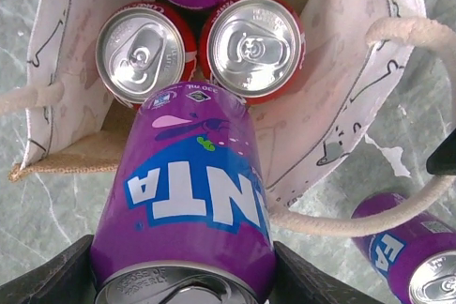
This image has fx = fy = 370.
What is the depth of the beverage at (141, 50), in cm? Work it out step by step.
Actual span ≈ 6.0 cm
Edges: (100, 73), (188, 26)
Apparent span = sqrt((188 - 100)^2 + (73 - 26)^2) = 100 px
Depth = focal length * actual span / apparent span = 370 * 6.0 / 100 = 22.2 cm
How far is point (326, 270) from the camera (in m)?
0.38
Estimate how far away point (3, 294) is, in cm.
8.8
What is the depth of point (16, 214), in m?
0.39
